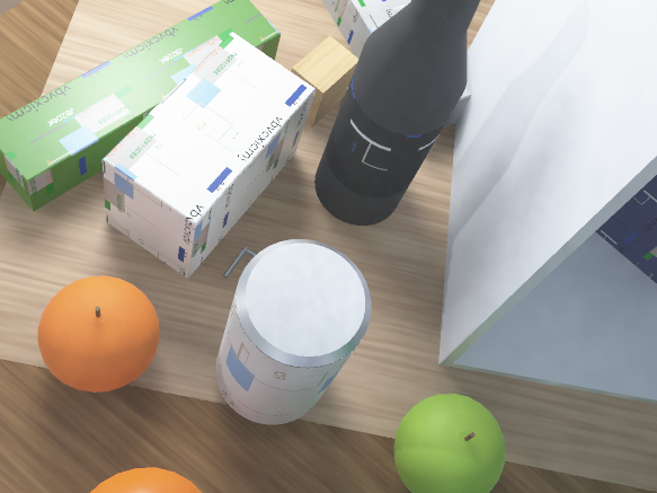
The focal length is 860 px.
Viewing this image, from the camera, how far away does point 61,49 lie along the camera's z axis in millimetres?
588

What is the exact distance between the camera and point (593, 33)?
15.65 inches

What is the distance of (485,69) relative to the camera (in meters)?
0.577

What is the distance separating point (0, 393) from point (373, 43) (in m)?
0.279

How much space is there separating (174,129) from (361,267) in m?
0.153

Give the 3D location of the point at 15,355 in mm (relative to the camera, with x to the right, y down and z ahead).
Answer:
(-175, 61, 499)

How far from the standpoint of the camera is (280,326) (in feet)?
1.334

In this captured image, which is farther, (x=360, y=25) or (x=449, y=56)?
(x=360, y=25)

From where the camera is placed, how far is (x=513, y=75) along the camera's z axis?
1.675ft

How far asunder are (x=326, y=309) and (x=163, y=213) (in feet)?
0.400

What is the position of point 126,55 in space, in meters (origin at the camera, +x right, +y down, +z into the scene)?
(-0.126, -0.119, 0.550)

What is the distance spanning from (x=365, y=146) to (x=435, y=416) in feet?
0.516

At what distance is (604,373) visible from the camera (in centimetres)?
55.9

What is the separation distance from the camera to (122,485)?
0.427 metres

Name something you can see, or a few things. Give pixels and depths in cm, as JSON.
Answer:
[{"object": "block", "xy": [326, 76], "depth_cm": 57.1}, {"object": "box", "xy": [205, 153], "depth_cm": 48.8}, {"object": "can", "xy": [291, 329], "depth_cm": 40.7}]

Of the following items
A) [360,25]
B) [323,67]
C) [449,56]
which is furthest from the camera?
[360,25]

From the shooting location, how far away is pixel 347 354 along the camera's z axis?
0.412 metres
